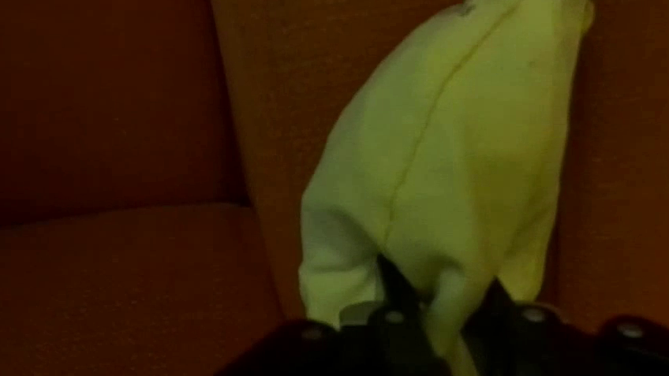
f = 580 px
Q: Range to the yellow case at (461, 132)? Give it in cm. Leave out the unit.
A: 13.1
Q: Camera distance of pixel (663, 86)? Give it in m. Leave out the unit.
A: 0.196
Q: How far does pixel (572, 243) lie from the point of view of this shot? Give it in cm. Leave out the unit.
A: 21.2
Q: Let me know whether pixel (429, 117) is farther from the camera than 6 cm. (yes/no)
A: Yes
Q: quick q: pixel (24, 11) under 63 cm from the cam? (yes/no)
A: Yes
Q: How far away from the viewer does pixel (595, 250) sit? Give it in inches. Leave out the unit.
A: 8.4
